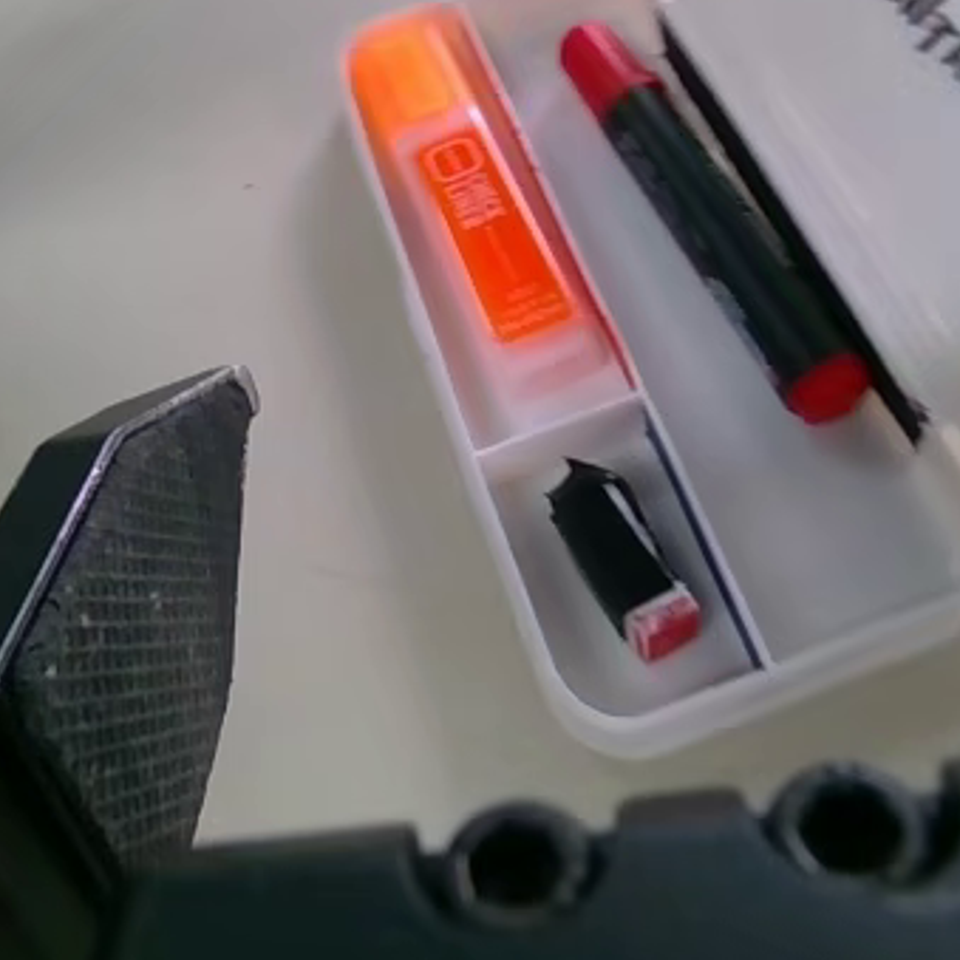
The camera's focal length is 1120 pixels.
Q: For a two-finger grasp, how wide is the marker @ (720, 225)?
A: ~1.9 centimeters
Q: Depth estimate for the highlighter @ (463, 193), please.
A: ~25.4 centimeters
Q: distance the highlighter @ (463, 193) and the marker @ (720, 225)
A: ~5.9 centimeters
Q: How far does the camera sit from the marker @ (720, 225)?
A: ~23.7 centimeters
